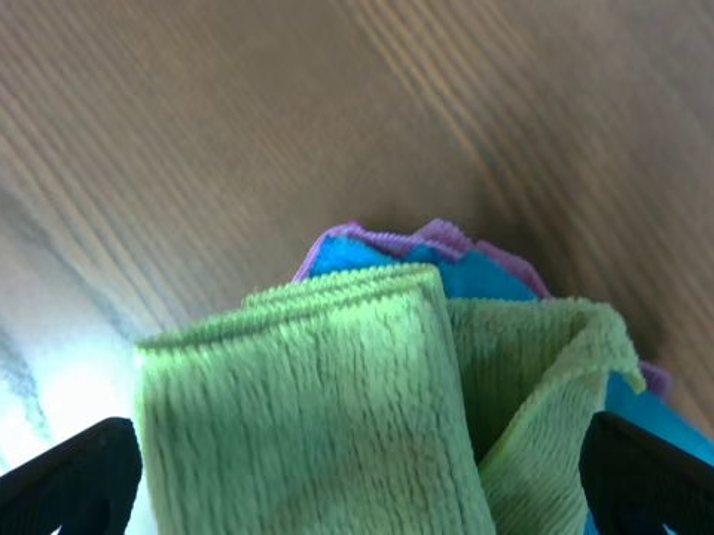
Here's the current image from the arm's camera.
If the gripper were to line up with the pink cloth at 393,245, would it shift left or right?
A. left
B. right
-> B.
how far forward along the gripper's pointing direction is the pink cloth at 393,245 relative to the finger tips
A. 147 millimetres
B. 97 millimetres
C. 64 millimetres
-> B.
